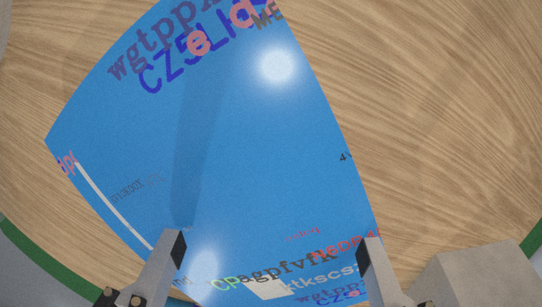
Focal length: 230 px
the book @ <220, 156> depth (from camera) - 3.8 inches
the point at <473, 107>–the book @ <220, 156> distance - 5.7 inches
distance from camera to the point at <65, 180> - 5.7 inches
direct distance the point at <475, 80>–the point at <417, 281> - 7.3 inches
camera depth of the point at <475, 80> - 3.6 inches
viewer distance to the point at <473, 107> - 3.9 inches
the point at <417, 281> camera depth - 6.8 inches
the point at <154, 183> observed depth - 4.1 inches
